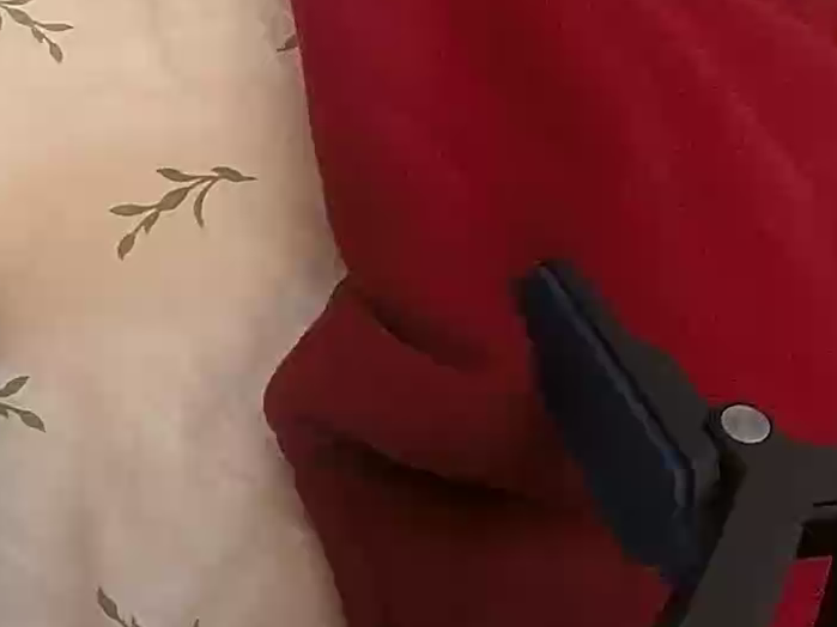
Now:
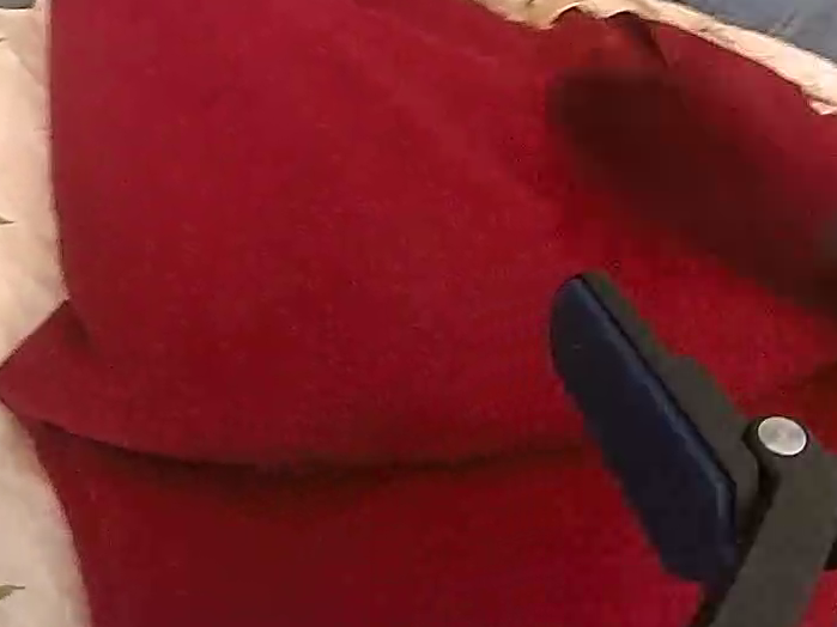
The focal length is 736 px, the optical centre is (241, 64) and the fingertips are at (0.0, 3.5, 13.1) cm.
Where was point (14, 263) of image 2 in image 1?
[257, 235]
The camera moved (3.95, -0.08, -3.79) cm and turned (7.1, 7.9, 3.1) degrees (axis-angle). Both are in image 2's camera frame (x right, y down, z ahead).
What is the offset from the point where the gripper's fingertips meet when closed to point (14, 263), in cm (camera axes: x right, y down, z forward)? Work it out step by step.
In image 1: (257, 235)
Lens distortion: too large to triangulate
Estimated depth ≈ 15.6 cm
Right of the camera ≈ -5.1 cm
Down from the camera ≈ 4.5 cm
Offset = (right, down, depth) - fingertips = (-5.1, 4.5, 15.6) - (0.0, 3.5, 13.1) = (-5.1, 1.0, 2.5) cm
If I closed now, would that point be between the fingertips? no
